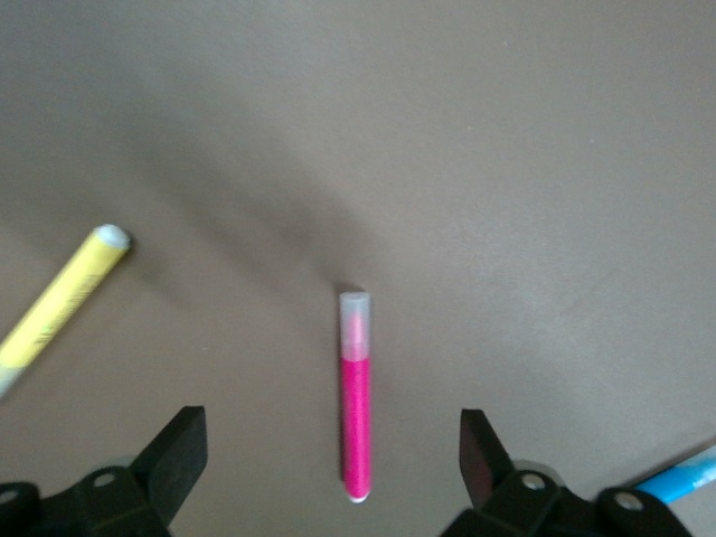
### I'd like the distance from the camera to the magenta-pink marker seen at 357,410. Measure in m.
0.245 metres

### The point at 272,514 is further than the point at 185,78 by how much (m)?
0.070 metres

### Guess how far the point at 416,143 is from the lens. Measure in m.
0.210 metres

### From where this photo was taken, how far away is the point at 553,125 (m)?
0.210 metres

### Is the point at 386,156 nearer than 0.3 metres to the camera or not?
yes

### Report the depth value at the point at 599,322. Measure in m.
0.242 metres

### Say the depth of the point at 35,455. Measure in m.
0.250 metres

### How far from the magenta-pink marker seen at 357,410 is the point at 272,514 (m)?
0.094 metres

